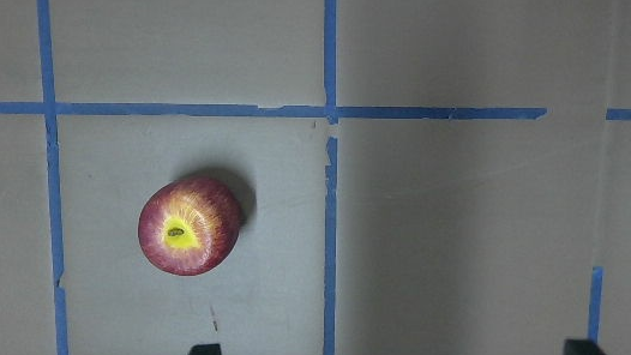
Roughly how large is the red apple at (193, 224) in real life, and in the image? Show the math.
Actual size: about 8.1 cm
Opposite edges: (142, 250), (237, 202)
Size in pixels = sqrt((237 - 142)^2 + (250 - 202)^2) = 106 px
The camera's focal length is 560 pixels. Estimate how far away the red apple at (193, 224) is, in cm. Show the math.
Depth = focal length * actual size / size in pixels = 560 * 8.1 / 106 = 42.8 cm
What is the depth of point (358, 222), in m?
0.490
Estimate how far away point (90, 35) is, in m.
0.464
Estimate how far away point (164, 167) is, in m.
0.482
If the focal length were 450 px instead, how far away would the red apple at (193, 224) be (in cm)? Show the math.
Depth = focal length * actual size / size in pixels = 450 * 8.1 / 106 = 34.4 cm
